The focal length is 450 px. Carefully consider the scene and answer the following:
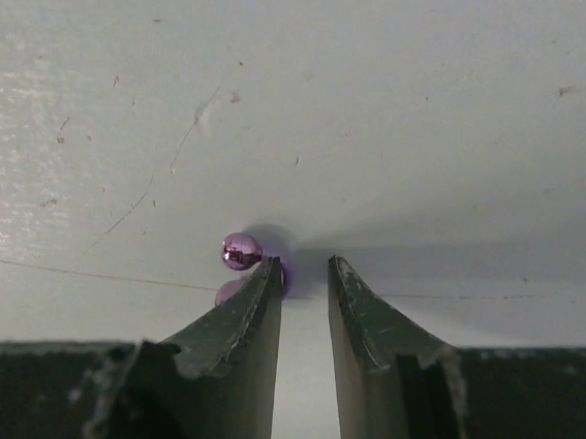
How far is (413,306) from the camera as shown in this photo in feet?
0.498

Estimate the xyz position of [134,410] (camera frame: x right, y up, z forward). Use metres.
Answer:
(-0.012, -0.014, 0.033)

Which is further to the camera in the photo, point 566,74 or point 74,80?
point 74,80

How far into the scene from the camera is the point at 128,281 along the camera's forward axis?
173 millimetres

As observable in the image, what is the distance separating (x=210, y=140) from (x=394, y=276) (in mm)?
74

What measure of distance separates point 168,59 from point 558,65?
0.351ft

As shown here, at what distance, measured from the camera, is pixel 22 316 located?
0.638ft

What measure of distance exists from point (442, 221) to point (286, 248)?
0.052m

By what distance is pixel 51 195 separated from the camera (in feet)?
0.532

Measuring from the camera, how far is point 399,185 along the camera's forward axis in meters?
0.134

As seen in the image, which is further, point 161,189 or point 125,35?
point 161,189

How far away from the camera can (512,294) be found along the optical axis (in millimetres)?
142

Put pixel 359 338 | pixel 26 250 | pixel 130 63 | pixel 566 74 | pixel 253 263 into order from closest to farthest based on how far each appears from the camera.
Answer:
pixel 359 338 < pixel 566 74 < pixel 130 63 < pixel 253 263 < pixel 26 250

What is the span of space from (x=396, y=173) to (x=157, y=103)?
0.076m

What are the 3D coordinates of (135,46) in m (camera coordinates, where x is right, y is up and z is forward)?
(-0.046, 0.051, 0.131)

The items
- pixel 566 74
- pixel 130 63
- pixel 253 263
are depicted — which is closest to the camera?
pixel 566 74

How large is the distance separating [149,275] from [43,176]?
51 millimetres

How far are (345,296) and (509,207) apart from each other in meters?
0.062

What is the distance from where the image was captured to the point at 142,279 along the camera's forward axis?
171 mm

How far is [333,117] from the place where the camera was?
12.9cm

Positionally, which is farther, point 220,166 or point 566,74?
point 220,166

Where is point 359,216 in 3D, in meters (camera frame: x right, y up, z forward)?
(0.021, 0.001, 0.141)

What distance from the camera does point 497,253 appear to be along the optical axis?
0.450 ft
